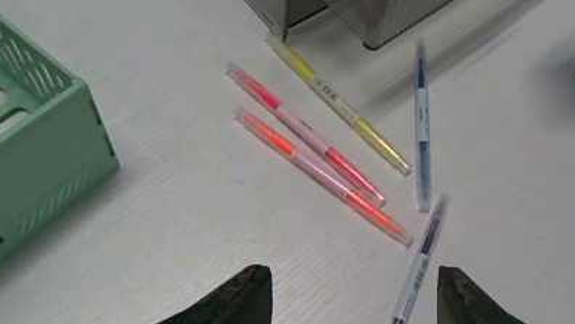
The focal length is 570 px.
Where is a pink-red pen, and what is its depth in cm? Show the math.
Position in the image: (253, 86)
Opposite edges: (229, 65), (384, 203)
Size in the image = √((384 − 229)² + (203 − 65)²) = 208 px
Real size ≈ 15.5 cm
Distance = focal length × real size / size in the image = 570 × 15.5 / 208 = 42.5 cm
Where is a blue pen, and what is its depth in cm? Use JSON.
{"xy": [423, 159], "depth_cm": 42.2}
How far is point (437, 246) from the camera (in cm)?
39.7
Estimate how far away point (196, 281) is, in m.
0.355
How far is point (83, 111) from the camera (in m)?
0.311
